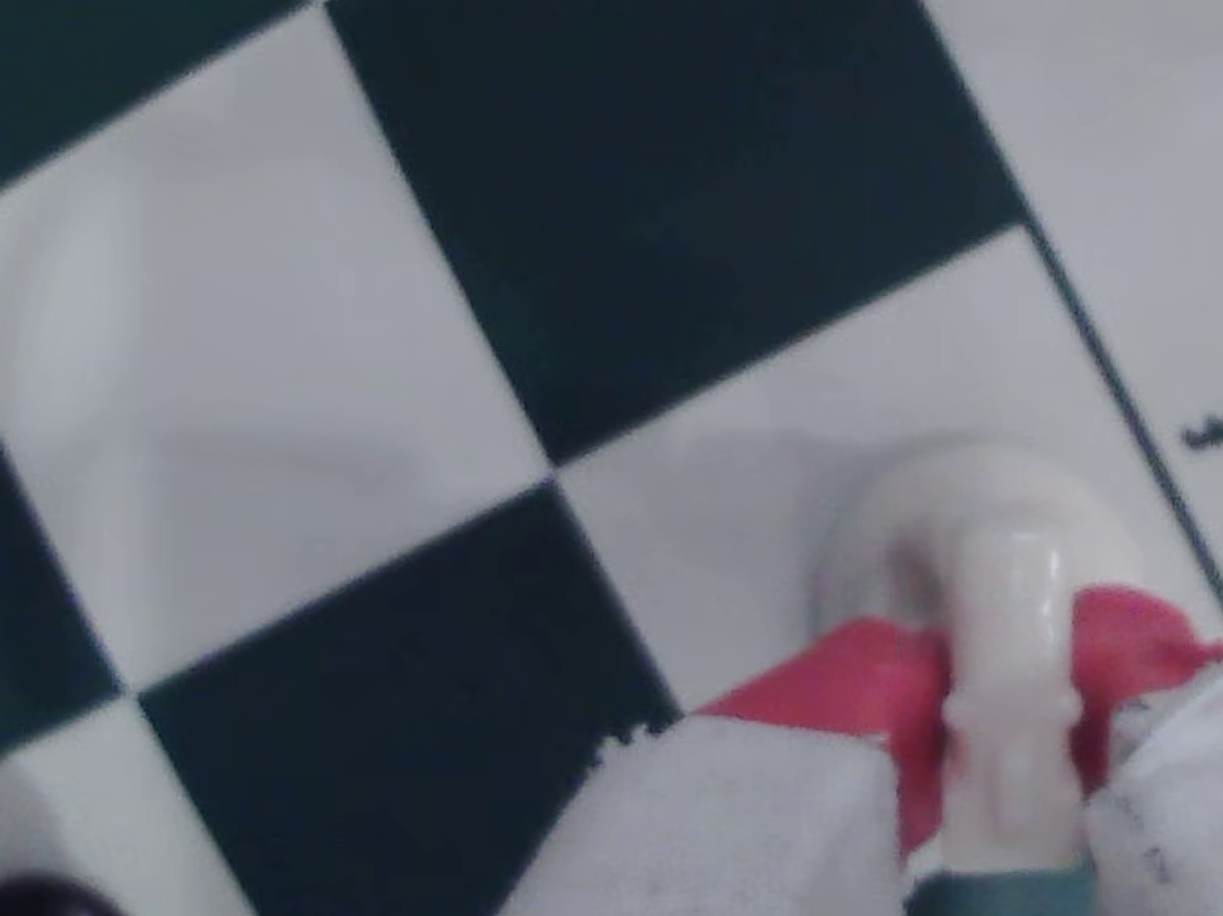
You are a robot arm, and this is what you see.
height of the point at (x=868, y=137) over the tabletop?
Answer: It's 0.0cm up.
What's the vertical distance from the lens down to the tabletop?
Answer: It's 13.1cm up.
